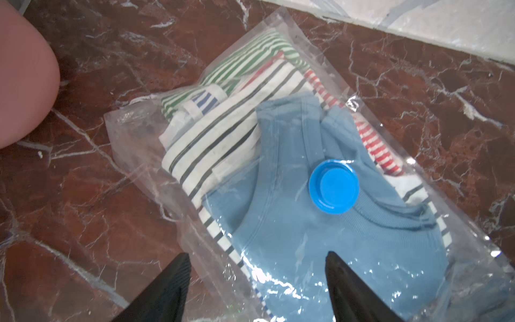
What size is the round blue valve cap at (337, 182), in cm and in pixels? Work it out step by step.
True size: about 5.1 cm
Opposite edges: (316, 205), (352, 168)
Size in the image = sqrt((352 - 316)^2 + (205 - 168)^2) = 52 px
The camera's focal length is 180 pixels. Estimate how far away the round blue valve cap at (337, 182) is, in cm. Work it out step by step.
Depth = focal length * true size / size in the image = 180 * 5.1 / 52 = 17.7 cm
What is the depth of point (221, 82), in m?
0.229
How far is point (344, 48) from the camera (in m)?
0.282
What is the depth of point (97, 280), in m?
0.197
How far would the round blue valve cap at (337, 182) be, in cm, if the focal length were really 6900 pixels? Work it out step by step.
Depth = focal length * true size / size in the image = 6900 * 5.1 / 52 = 676.7 cm
